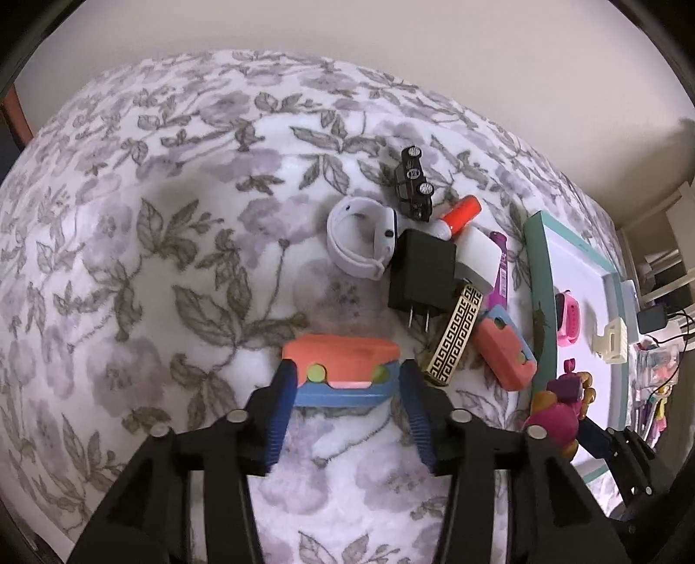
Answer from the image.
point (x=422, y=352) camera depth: 17.9cm
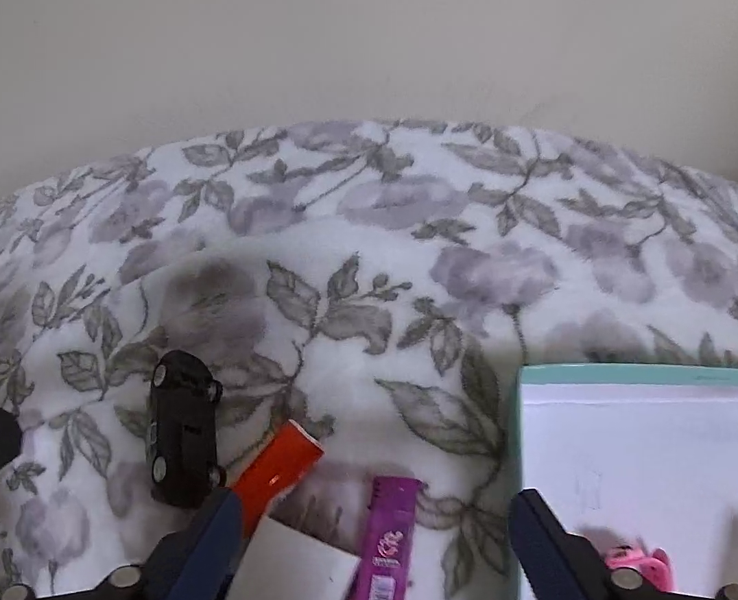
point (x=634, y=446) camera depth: 16.0cm
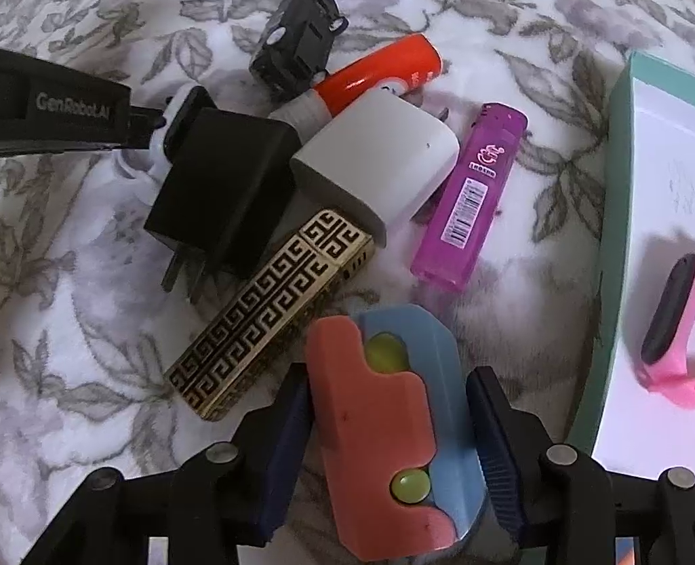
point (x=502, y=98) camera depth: 16.1cm
